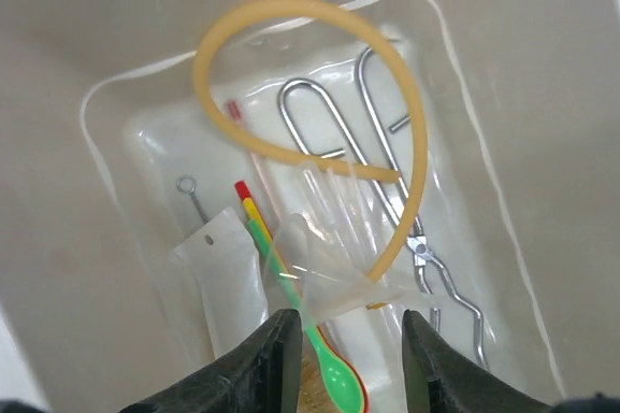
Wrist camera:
fingertips to the beige bin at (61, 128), forward component along the tool axis only?
Options: 5.2 inches | 3.1 inches
-> 3.1 inches
to reach the beige bin do the jaws go right?
Options: Yes | No
-> No
